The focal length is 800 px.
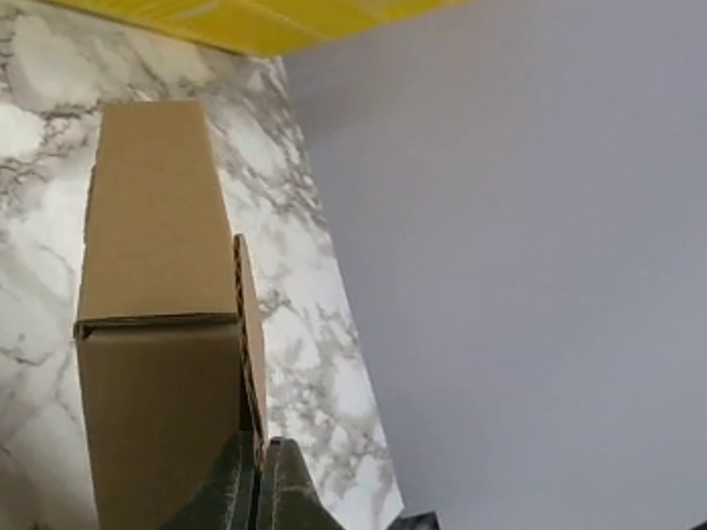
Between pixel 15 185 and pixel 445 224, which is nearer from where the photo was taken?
pixel 15 185

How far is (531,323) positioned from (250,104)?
322 millimetres

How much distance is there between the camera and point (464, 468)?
0.765m

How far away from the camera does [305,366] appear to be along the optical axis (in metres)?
0.598

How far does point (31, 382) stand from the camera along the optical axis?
30.5 cm

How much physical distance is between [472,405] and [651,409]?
0.520 feet

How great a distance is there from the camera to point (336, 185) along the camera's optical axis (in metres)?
0.800

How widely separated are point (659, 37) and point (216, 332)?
0.680 m

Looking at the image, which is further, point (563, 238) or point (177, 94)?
point (563, 238)

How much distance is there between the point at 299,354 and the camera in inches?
23.34

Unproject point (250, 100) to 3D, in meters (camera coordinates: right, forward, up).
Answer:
(-0.084, 0.658, 0.131)

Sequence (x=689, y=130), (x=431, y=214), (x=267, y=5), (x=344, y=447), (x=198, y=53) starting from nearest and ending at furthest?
(x=267, y=5)
(x=198, y=53)
(x=344, y=447)
(x=689, y=130)
(x=431, y=214)

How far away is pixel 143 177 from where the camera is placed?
17.4cm

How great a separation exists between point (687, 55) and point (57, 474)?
63.0cm

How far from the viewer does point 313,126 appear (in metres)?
0.808

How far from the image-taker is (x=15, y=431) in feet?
0.943

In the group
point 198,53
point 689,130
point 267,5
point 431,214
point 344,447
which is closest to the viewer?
point 267,5

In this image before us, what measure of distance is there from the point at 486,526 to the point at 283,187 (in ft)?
1.249

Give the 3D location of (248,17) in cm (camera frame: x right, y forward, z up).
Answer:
(-6.7, 51.9, 15.5)

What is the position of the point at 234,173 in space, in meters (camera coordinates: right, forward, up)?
(-0.086, 0.577, 0.064)

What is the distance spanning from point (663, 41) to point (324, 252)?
0.341 metres

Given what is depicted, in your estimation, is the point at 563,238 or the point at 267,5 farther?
the point at 563,238

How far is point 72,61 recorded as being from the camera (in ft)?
1.346
